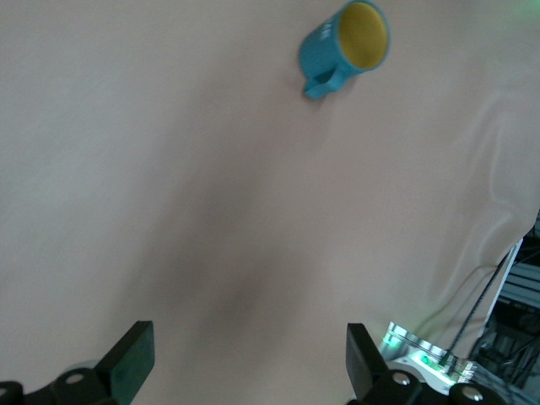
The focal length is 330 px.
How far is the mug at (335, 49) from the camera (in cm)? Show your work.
Actual size ≈ 11.8 cm
Opposite edges: (302, 69), (386, 21)
Apparent size = √((386 − 302)² + (69 − 21)²) = 97 px
Depth = focal length × actual size ÷ apparent size = 330 × 11.8 ÷ 97 = 40.1 cm
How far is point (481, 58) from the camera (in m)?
0.611
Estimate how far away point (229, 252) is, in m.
0.442
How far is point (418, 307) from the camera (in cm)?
60.5
